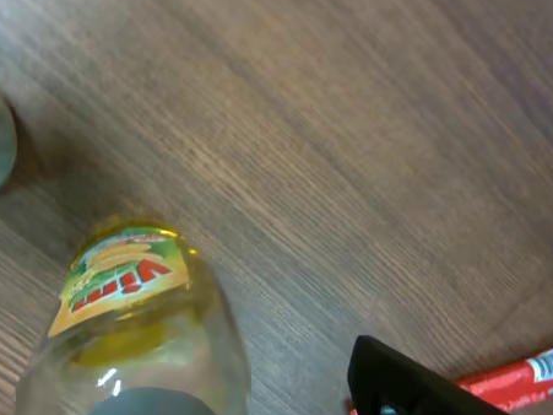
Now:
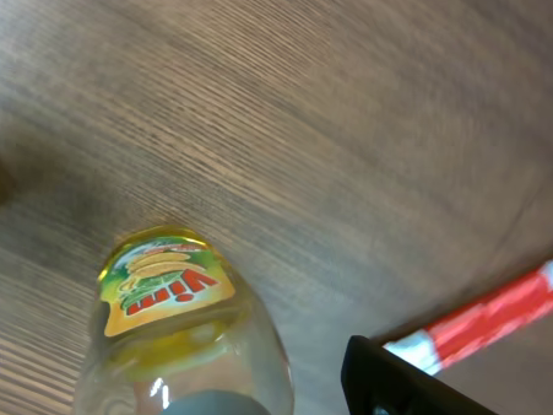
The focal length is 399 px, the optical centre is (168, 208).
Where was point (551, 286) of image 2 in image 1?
[536, 378]
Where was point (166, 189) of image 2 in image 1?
[191, 207]
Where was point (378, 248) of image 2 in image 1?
[380, 309]
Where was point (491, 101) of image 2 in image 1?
[513, 190]
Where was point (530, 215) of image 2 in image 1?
[527, 307]
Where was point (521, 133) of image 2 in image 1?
[535, 227]
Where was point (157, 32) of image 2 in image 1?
[218, 52]
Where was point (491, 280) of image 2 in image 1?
[478, 362]
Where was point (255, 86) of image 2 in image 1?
[300, 126]
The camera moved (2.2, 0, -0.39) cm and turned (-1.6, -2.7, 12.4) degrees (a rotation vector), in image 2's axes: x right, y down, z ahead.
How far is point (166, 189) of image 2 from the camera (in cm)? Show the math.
Match in image 1: (191, 207)
Lens distortion: small
Without the rotation = (191, 207) rotated by (1.6, 2.7, -12.4) degrees = (208, 189)
Disparity in x = 208 - 166 = 42 px
Pixels from centre = 208 - 168 = 40 px
Depth = (focal length * move right - pixels from centre * move ahead) / disparity = (399 * 2.2 - 40 * (-0.39)) / 42 = (877.8 - (-15.6)) / 42 = 893.4 / 42 = 21.3 cm
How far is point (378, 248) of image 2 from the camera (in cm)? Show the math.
Match in image 1: (380, 309)
Lens distortion: small
Without the rotation = (380, 309) rotated by (1.6, 2.7, -12.4) degrees = (420, 249)
Disparity in x = 420 - 378 = 42 px
Pixels from centre = 420 - 168 = 252 px
Depth = (focal length * move right - pixels from centre * move ahead) / disparity = (399 * 2.2 - 252 * (-0.39)) / 42 = (877.8 - (-98.28)) / 42 = 976.08 / 42 = 23.2 cm
